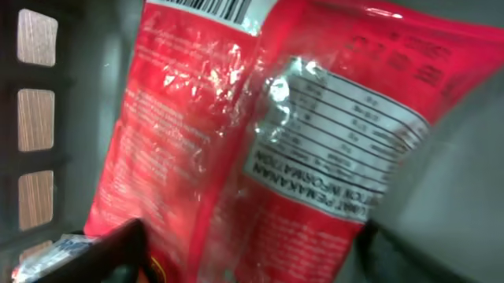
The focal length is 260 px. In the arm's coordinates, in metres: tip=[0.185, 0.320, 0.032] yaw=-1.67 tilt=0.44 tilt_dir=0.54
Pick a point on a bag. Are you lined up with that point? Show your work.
Bag: pixel (273, 122)
Going straight down, the gripper lands at: (249, 232)
Gap right in the image ≈ 0.013 m
Gap up in the image ≈ 0.042 m
Image right, in the arm's axes = (cos(yaw), sin(yaw)) = (cos(-1.67), sin(-1.67)) = (-0.099, -0.995)
Image up, in the arm's axes = (-sin(yaw), cos(yaw)) = (0.995, -0.099)
Move = gap right × image right + gap up × image up = 0.013 × (-0.099, -0.995) + 0.042 × (0.995, -0.099) = (0.041, -0.017) m
New position = tip + move = (0.185, 0.320) + (0.041, -0.017) = (0.226, 0.303) m
Length of the move = √(0.041² + (-0.017)²) = 0.044 m
Lined up (within 0.02 m)? 0.044 ≥ 0.02, so no
